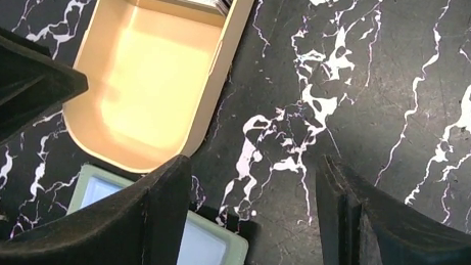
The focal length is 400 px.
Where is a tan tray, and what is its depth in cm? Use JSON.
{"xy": [154, 56], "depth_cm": 32.0}
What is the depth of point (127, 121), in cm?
32.2
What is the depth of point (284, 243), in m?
0.302
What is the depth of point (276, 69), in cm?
30.6
